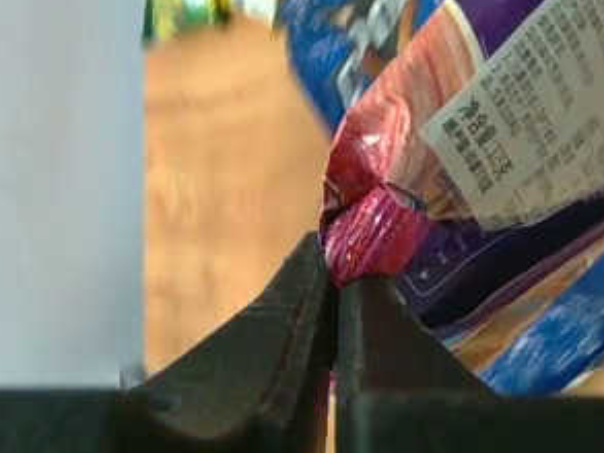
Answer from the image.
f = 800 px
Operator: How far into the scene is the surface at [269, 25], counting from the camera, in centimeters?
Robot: 56.0 centimeters
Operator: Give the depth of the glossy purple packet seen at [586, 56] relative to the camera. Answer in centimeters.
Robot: 12.8 centimeters
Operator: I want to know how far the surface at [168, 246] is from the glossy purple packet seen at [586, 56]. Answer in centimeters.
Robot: 65.0 centimeters
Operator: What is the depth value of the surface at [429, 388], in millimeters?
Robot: 81 millimeters
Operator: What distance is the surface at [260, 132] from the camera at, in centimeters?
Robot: 57.5 centimeters
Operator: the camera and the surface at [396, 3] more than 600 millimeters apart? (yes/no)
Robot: No
